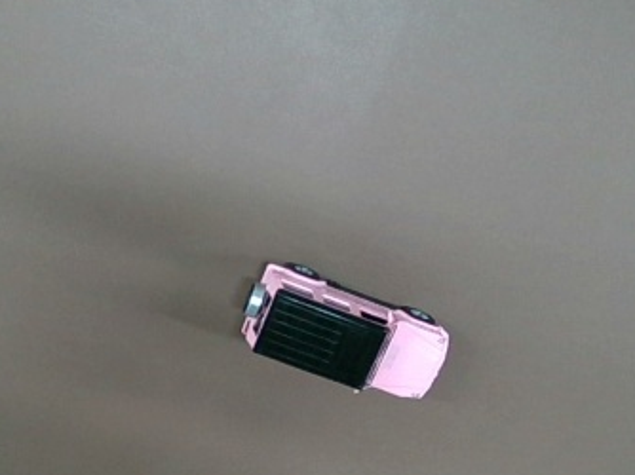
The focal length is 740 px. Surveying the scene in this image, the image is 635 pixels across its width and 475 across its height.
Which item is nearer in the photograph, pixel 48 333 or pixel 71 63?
pixel 71 63

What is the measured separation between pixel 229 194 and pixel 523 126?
18.4 centimetres

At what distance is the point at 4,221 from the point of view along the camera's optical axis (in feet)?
1.460

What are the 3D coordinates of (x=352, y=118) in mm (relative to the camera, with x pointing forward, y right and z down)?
(455, 20, -72)

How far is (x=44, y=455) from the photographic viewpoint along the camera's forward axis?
0.481m

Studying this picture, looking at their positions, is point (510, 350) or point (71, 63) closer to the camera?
point (71, 63)

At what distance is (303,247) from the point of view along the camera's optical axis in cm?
47.0

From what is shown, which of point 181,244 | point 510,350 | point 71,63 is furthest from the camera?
point 510,350

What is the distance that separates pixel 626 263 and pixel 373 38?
0.711 ft

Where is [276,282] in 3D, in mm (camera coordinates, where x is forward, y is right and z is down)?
(434, -25, 26)

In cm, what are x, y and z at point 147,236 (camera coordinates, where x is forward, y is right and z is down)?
(45.7, -10.8, -0.1)

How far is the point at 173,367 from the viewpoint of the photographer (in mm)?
478

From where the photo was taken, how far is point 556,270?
19.29 inches

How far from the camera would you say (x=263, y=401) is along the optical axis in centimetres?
49.0

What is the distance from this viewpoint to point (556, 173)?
0.476 meters

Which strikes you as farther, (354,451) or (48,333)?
(354,451)

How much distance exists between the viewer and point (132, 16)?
1.404ft

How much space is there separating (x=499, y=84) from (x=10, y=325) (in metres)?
0.341

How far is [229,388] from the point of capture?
485 mm

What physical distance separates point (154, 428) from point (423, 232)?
220 mm

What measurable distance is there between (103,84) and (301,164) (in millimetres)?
129

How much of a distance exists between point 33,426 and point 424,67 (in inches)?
13.52

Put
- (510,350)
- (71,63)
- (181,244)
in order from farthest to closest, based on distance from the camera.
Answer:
(510,350)
(181,244)
(71,63)
